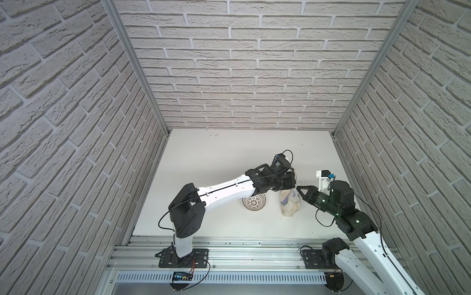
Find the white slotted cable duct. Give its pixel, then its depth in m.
(151, 277), 0.710 m
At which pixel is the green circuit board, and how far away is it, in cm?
(182, 276), 72.5 cm
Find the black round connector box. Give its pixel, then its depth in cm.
(334, 280), 70.8 cm
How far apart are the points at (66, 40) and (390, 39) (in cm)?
122.9
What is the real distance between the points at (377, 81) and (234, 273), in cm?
111.5
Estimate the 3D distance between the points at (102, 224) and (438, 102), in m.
1.304
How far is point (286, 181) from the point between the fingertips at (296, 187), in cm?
10.5
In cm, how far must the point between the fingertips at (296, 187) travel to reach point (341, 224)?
24.1
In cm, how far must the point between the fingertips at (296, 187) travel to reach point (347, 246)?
26.7
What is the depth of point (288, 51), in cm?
85.6
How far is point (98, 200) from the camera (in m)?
0.676
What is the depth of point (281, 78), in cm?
95.9
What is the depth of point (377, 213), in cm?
88.4
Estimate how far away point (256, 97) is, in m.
1.053
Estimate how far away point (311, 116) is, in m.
1.163
